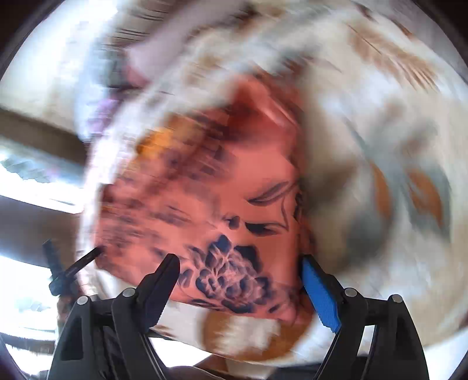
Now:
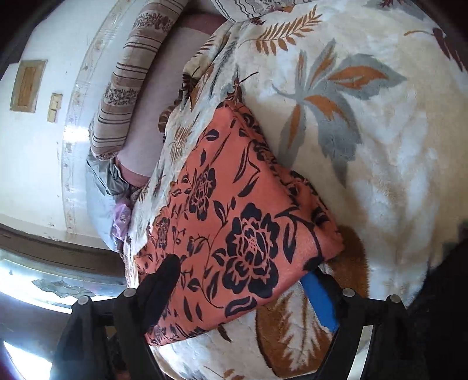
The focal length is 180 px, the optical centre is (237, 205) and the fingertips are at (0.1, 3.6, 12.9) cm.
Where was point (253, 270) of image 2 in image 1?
[225, 294]
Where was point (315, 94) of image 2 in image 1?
[383, 169]
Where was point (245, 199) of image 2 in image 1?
[251, 237]
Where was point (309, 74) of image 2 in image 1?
[394, 142]
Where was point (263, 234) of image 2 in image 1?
[254, 284]
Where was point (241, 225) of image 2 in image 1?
[230, 252]
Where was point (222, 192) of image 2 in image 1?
[227, 194]
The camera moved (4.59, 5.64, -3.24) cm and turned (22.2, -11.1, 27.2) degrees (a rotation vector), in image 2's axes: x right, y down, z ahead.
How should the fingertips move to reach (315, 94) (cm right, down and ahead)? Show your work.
Match in image 1: (383, 169)
Lens distortion: too large to triangulate
Depth by eye ≈ 12.8 cm
Right of the camera ≈ 7.0 cm
Down from the camera ≈ -10.0 cm
Offset = (right, down, depth) − fingertips = (7.0, -10.0, 12.8) − (0.1, 3.6, 12.9) = (6.9, -13.6, -0.1) cm
Between the fingers? no
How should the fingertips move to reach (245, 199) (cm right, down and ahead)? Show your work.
Match in image 1: (251, 237)
Lens distortion: small
Corrected for the turn = (251, 237) rotated by (-22.2, 11.1, -27.2) degrees = (326, 297)
Parallax in y = 297 − 199 = 98 px
Pixels from centre = 297 − 205 = 92 px
Depth = (focal length × move down − pixels from centre × move ahead) / parallax = (180 × 5.64 − 92 × (-3.24)) / 98 = (1015.2 − (-298.08)) / 98 = 1313.28 / 98 = 13.4 cm
Right of the camera = (x − centre x) × depth / focal length = (245 − 237) × 13.4 / 180 = 0.6 cm
Down from the camera = (y − centre y) × depth / focal length = (199 − 205) × 13.4 / 180 = -0.4 cm
Offset = (right, down, depth) − fingertips = (0.6, -0.4, 13.4) − (0.1, 3.6, 12.9) = (0.5, -4.0, 0.5) cm
Between the fingers? no
